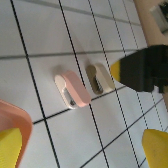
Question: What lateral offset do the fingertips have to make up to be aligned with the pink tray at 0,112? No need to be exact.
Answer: 0.10 m to the left

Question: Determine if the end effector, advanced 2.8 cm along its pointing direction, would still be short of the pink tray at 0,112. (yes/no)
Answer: yes

